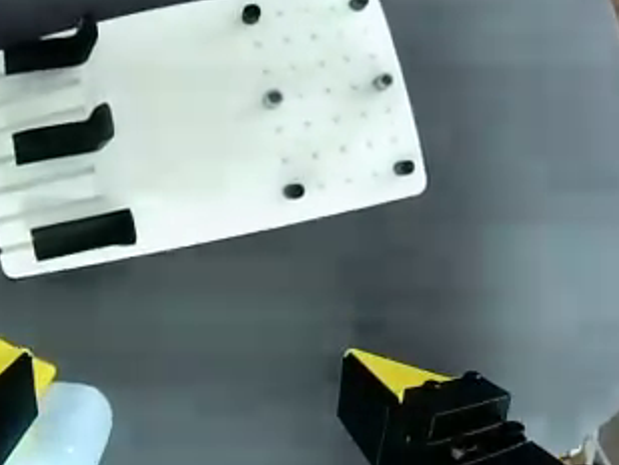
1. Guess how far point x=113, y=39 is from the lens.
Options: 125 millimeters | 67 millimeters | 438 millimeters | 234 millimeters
234 millimeters
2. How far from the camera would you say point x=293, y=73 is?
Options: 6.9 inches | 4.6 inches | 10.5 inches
10.5 inches
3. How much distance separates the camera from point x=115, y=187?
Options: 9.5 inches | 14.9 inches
9.5 inches
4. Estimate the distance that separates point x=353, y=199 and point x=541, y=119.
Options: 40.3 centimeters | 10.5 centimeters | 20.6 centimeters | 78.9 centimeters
20.6 centimeters
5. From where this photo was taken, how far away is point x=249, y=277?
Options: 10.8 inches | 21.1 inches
10.8 inches
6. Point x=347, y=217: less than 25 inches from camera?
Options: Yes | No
Yes
